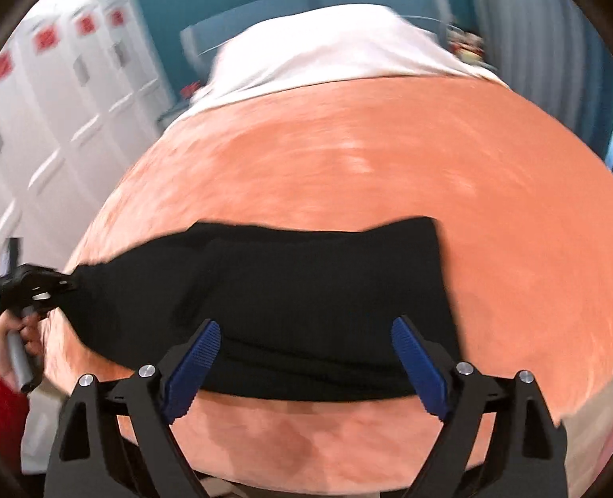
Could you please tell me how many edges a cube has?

Twelve edges.

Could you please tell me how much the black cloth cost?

The photo can't show that.

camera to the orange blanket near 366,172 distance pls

40.1 cm

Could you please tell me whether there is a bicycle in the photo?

No, there is no bicycle in view.

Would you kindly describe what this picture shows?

A piece of black fabric lies on an orange-covered bed, with gripper jaws with blue pads in the foreground and another gripper held by a hand at the left.

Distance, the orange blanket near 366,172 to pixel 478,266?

24.6 cm

